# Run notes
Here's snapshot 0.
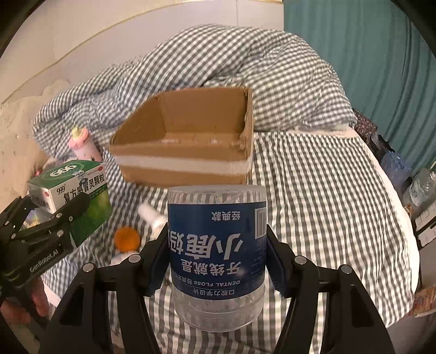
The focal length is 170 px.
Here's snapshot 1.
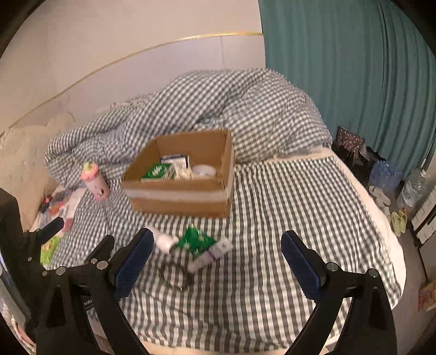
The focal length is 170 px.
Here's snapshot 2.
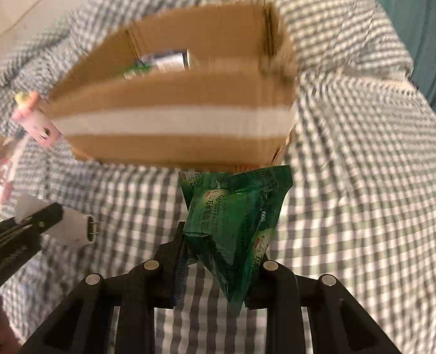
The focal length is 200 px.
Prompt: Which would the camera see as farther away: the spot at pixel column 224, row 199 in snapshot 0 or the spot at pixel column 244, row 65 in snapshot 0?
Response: Comparing how far the spot at pixel column 224, row 199 in snapshot 0 and the spot at pixel column 244, row 65 in snapshot 0 are from the camera, the farther is the spot at pixel column 244, row 65 in snapshot 0.

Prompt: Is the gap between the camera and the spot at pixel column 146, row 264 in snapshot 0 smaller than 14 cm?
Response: Yes.

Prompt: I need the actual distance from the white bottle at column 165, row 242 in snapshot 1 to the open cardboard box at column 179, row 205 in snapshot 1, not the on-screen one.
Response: Between the white bottle at column 165, row 242 in snapshot 1 and the open cardboard box at column 179, row 205 in snapshot 1, the distance is 9.4 cm.

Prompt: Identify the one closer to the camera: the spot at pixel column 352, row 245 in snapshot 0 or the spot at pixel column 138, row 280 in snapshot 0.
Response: Between the spot at pixel column 352, row 245 in snapshot 0 and the spot at pixel column 138, row 280 in snapshot 0, the one more in the foreground is the spot at pixel column 138, row 280 in snapshot 0.

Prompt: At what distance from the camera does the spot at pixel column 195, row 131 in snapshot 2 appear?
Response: The camera's distance to the spot at pixel column 195, row 131 in snapshot 2 comes out to 15.7 cm.

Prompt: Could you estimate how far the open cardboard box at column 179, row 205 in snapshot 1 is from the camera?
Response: The camera's distance to the open cardboard box at column 179, row 205 in snapshot 1 comes out to 38.8 cm.

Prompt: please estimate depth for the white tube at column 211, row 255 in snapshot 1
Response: The estimated depth of the white tube at column 211, row 255 in snapshot 1 from the camera is 34.3 cm.

